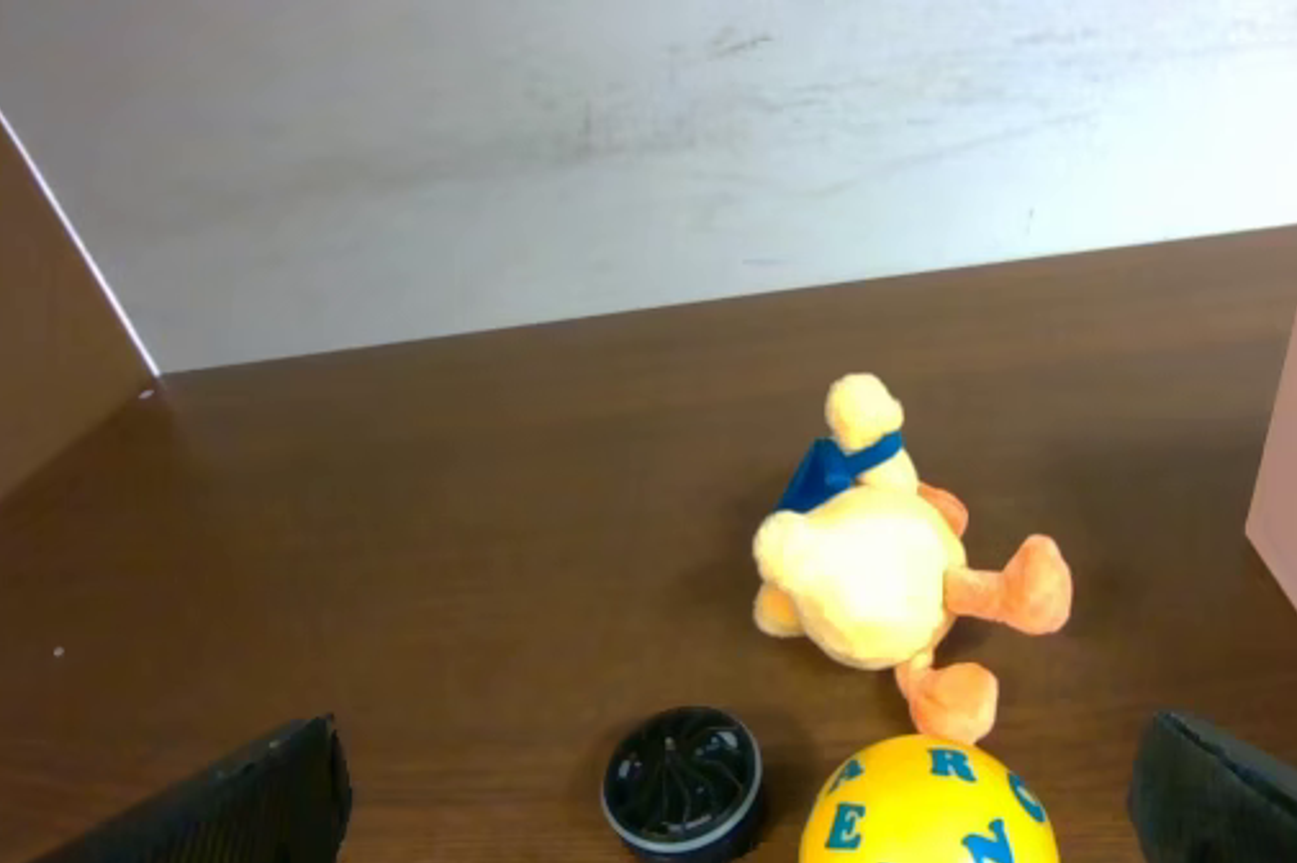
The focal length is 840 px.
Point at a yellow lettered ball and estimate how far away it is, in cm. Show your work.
Location: (928, 843)
Edges: (807, 829), (1051, 829)
Apparent span = 1051 - 807 = 244 px
True span ~ 6.4 cm
Depth = focal length * true span / apparent span = 840 * 6.4 / 244 = 22.0 cm
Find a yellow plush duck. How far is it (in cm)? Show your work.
Location: (871, 586)
Edges: (792, 487), (1016, 629)
Apparent span = sqrt((1016 - 792)**2 + (629 - 487)**2) = 265 px
True span ~ 9.9 cm
Depth = focal length * true span / apparent span = 840 * 9.9 / 265 = 31.4 cm
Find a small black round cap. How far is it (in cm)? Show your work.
Location: (681, 794)
Edges: (622, 840), (755, 744)
Apparent span = sqrt((755 - 622)**2 + (840 - 744)**2) = 164 px
True span ~ 5.0 cm
Depth = focal length * true span / apparent span = 840 * 5.0 / 164 = 25.6 cm
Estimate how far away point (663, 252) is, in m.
0.610
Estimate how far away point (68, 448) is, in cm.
59.9
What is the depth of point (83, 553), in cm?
47.6
